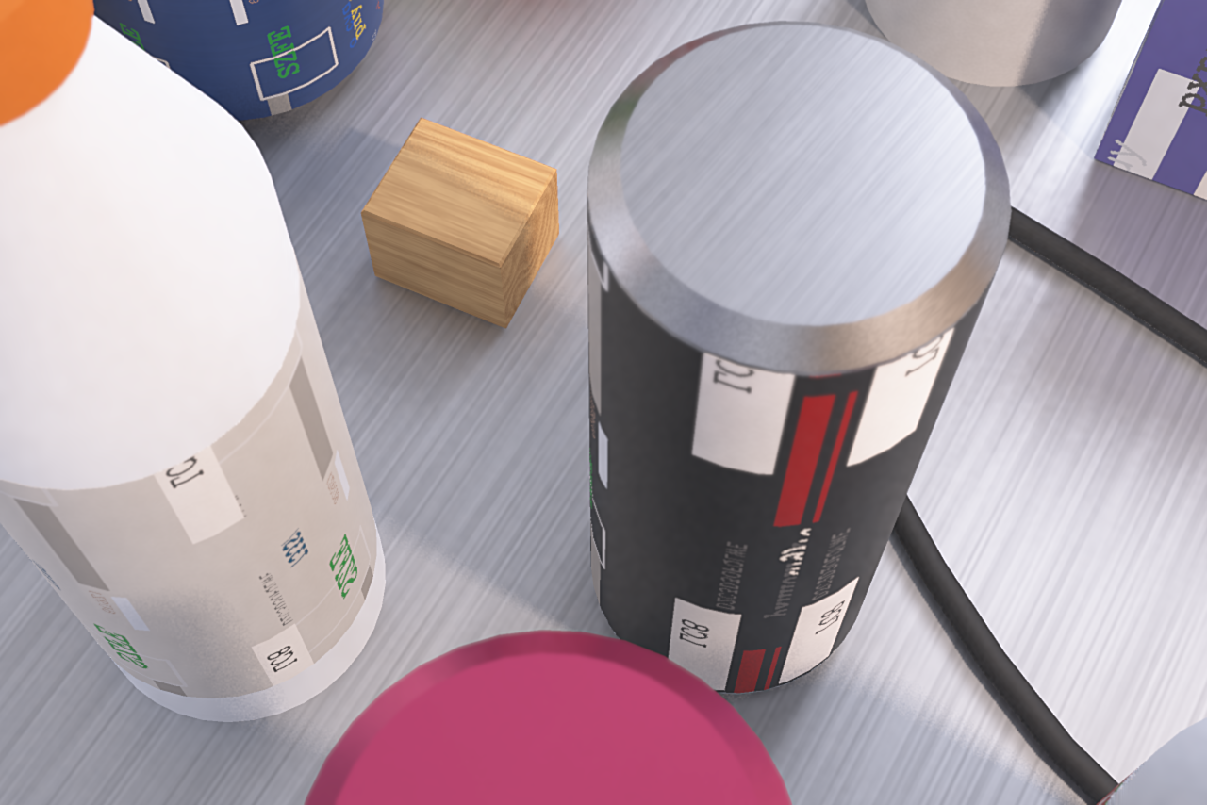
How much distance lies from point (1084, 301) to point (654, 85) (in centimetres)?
17.2

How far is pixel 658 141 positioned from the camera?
20.7 centimetres

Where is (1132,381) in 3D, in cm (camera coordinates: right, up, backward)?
(10.9, 0.4, -34.4)

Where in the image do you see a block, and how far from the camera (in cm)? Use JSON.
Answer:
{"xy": [462, 221], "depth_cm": 33.1}

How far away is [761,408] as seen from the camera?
20.6 cm

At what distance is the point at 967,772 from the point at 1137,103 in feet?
0.474

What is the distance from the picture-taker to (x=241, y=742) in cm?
30.8

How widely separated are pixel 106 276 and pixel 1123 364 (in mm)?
226

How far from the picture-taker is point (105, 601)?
0.839 feet

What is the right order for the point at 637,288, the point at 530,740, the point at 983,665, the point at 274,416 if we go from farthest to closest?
the point at 983,665
the point at 274,416
the point at 637,288
the point at 530,740

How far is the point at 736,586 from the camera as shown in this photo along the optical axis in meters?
0.260

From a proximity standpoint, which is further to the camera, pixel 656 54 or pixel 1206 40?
pixel 656 54

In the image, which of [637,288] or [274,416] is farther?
[274,416]

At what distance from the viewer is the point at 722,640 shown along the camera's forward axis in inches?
11.12

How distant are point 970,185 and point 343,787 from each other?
4.06 inches

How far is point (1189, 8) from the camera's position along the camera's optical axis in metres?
0.321

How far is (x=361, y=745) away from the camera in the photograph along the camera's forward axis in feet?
0.566

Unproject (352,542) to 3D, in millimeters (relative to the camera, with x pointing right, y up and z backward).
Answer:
(-43, -24, -286)
